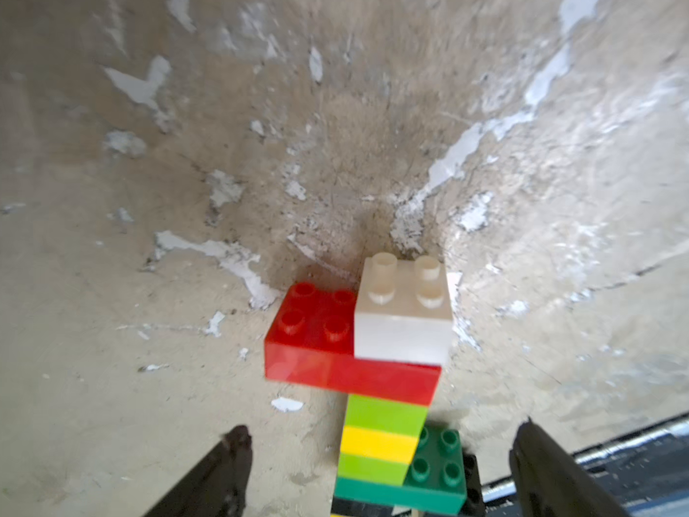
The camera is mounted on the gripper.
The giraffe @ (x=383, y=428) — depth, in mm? 135
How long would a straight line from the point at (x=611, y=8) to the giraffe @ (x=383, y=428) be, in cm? 15.1
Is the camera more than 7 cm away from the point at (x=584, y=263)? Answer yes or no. Yes
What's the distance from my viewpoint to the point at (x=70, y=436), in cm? 24.4
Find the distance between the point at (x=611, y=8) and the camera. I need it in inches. 3.1
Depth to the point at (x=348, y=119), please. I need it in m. 0.108
